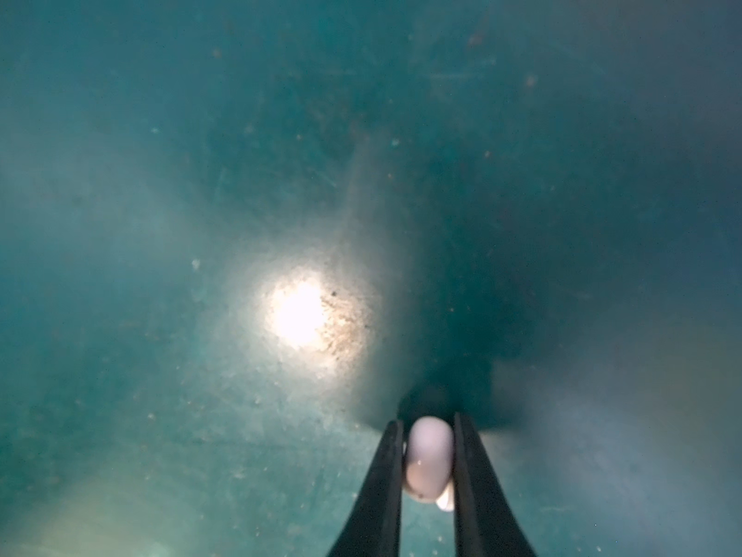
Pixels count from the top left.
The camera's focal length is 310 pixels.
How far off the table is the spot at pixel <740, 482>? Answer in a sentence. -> It's 0 mm up.
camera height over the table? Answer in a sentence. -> It's 82 mm up.
